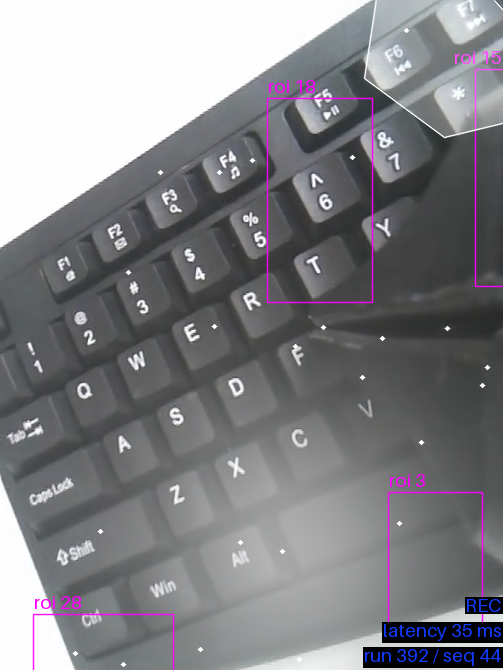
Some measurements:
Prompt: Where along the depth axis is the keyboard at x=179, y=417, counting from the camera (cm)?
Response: Looks like 14.1cm.

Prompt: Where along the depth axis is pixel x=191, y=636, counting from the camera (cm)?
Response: Somewhere near 14.2cm.

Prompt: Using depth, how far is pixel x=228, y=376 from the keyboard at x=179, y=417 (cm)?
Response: Straight line: 1.8cm.

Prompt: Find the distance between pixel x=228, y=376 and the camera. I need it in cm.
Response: About 13.6cm from the camera.

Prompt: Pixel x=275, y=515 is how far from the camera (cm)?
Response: The camera is 13.5cm from pixel x=275, y=515.

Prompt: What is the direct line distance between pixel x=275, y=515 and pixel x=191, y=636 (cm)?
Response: Somewhere around 4.2cm.

